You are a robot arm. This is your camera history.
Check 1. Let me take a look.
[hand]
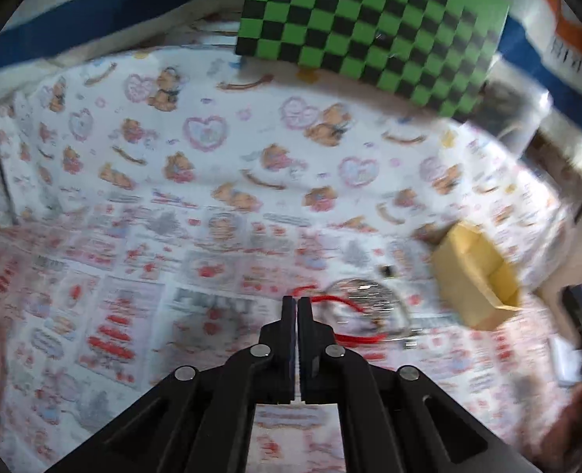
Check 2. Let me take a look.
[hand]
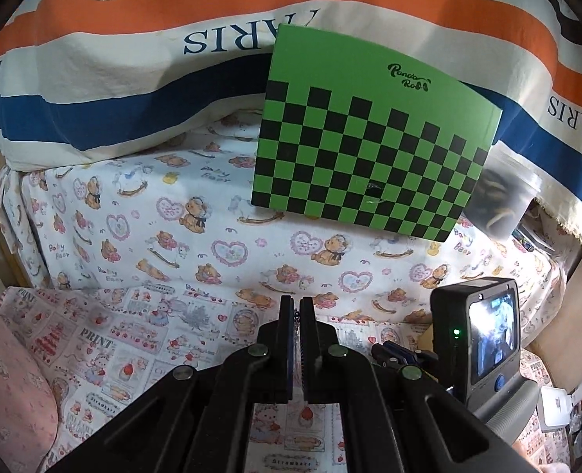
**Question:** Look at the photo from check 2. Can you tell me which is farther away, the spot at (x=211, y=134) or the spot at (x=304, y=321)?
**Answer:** the spot at (x=211, y=134)

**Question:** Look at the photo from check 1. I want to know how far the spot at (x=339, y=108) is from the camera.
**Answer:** ~15.7 cm

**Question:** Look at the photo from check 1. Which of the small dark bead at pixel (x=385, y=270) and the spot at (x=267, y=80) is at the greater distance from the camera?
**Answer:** the small dark bead at pixel (x=385, y=270)

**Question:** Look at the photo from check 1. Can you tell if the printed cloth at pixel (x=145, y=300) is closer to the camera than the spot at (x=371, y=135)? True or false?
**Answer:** true

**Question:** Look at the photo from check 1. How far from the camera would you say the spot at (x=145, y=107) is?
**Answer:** ~14.6 cm

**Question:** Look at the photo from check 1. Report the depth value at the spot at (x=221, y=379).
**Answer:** ~6.1 cm

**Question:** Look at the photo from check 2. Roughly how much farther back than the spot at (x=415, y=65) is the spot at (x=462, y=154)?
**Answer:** ~3.0 cm

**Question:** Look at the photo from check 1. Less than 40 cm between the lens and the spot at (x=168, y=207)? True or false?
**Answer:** true

